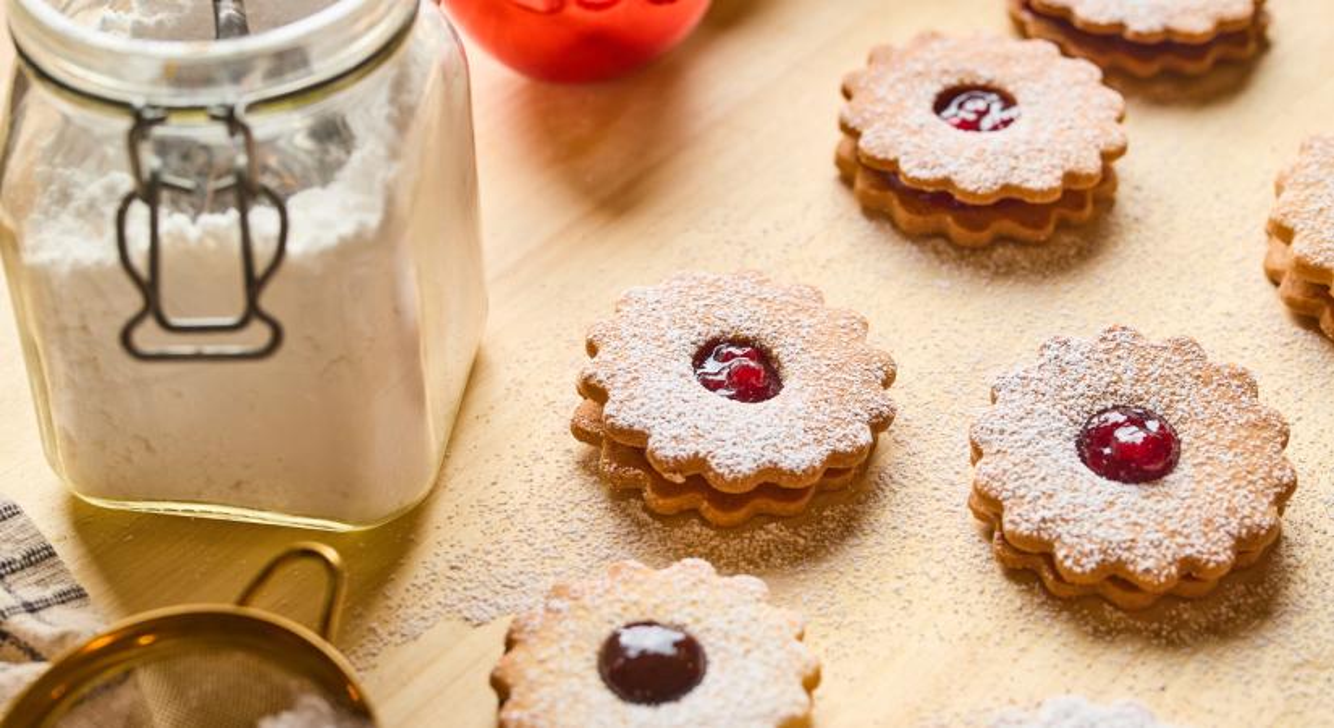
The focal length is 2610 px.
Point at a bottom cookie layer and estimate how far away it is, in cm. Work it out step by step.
Position in the image: (1101, 588)
Endpoints: (992, 552), (1250, 565)
Apparent span = √((1250 − 992)² + (565 − 552)²) = 258 px
Actual span ≈ 5.1 cm
Distance = focal length × actual span / apparent span = 2610 × 5.1 / 258 = 51.6 cm
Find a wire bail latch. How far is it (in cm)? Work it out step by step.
Position in the image: (152, 272)
Endpoints: (165, 110), (211, 359)
Apparent span = √((211 − 165)² + (359 − 110)²) = 253 px
Actual span ≈ 4.4 cm
Distance = focal length × actual span / apparent span = 2610 × 4.4 / 253 = 45.4 cm
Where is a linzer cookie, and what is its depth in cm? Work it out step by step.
Position in the image: (1131, 469)
Endpoints: (975, 460), (1296, 479)
Apparent span = √((1296 − 975)² + (479 − 460)²) = 322 px
Actual span ≈ 6.3 cm
Distance = focal length × actual span / apparent span = 2610 × 6.3 / 322 = 51.1 cm
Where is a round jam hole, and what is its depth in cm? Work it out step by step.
Position in the image: (650, 664)
Endpoints: (599, 660), (704, 665)
Apparent span = √((704 − 599)² + (665 − 660)²) = 105 px
Actual span ≈ 1.9 cm
Distance = focal length × actual span / apparent span = 2610 × 1.9 / 105 = 47.2 cm
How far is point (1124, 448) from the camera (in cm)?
51.6
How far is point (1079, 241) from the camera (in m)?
0.585
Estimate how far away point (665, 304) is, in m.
0.550
